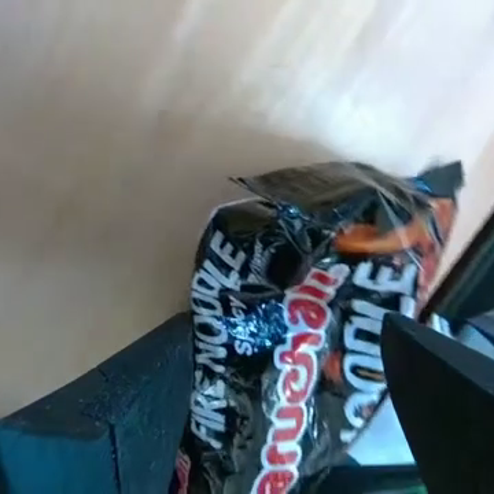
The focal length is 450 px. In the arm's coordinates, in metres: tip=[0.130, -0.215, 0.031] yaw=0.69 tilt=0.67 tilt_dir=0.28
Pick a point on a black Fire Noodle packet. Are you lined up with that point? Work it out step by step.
Black Fire Noodle packet: at (319, 253)
Spot straight below the gripper: (286, 329)
Offset right in the image ≈ 0.010 m
Offset up in the image ≈ 0.018 m
Image right, in the arm's axes = (cos(yaw), sin(yaw)) = (cos(0.69), sin(0.69)) = (0.771, 0.637)
Image up, in the arm's axes = (-sin(yaw), cos(yaw)) = (-0.637, 0.771)
Move = offset right · image right + offset up · image up = 0.010 · (0.771, 0.637) + 0.018 · (-0.637, 0.771) = (-0.004, 0.020) m
Goal = tip + move = (0.130, -0.215) + (-0.004, 0.020) = (0.126, -0.195) m
Distance to move = √((-0.004)² + 0.020²) = 0.02040 m
Lined up (within 0.02 m)? 0.02040 ≥ 0.02, so no
